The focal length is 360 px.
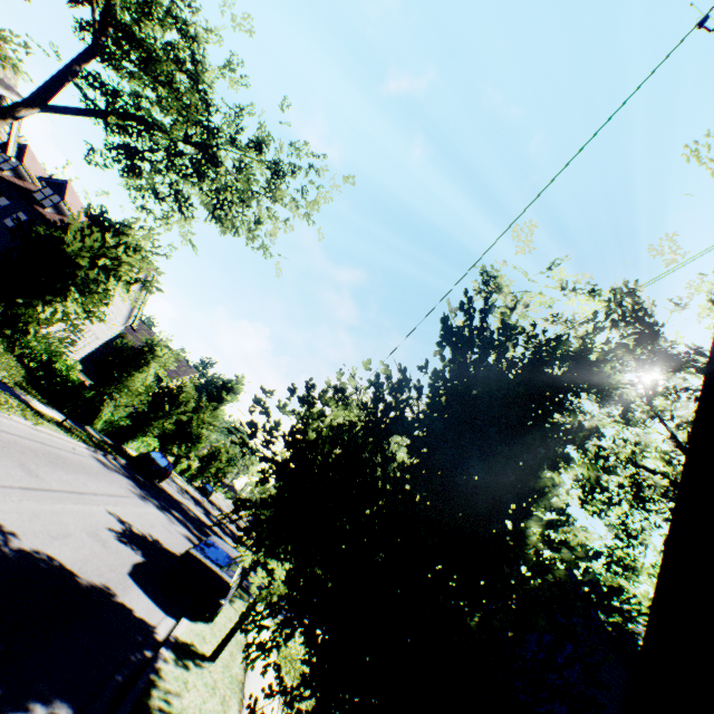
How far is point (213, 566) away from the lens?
403 inches

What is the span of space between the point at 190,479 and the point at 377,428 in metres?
61.8

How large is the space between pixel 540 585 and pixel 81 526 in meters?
10.9

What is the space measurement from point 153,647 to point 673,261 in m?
12.2

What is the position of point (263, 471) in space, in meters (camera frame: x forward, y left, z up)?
(3.54, 0.92, -1.13)

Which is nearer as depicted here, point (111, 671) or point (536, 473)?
point (536, 473)

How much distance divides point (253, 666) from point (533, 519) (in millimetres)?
2674

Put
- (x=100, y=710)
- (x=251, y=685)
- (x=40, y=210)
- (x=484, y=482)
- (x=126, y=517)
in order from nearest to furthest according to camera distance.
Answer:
(x=484, y=482), (x=100, y=710), (x=251, y=685), (x=126, y=517), (x=40, y=210)

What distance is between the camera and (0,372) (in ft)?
52.7

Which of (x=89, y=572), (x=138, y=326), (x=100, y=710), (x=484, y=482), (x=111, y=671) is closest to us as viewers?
(x=484, y=482)

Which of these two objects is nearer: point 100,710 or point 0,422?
point 100,710

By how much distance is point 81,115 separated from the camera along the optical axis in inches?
548

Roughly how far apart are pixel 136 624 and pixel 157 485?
2139 centimetres

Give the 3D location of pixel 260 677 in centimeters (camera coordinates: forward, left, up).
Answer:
(962, 260, -865)

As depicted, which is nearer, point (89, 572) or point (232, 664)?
point (89, 572)

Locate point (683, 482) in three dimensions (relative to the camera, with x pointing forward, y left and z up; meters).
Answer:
(1.49, -1.36, -0.52)

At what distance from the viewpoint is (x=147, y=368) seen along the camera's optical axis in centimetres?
1830

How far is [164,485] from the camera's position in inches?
1130

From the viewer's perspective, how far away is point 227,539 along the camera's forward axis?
102ft

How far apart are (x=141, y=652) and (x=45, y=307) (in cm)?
929

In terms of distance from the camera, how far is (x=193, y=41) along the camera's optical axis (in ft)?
49.5

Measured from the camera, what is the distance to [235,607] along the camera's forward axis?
13.7 metres

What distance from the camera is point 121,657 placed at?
234 inches
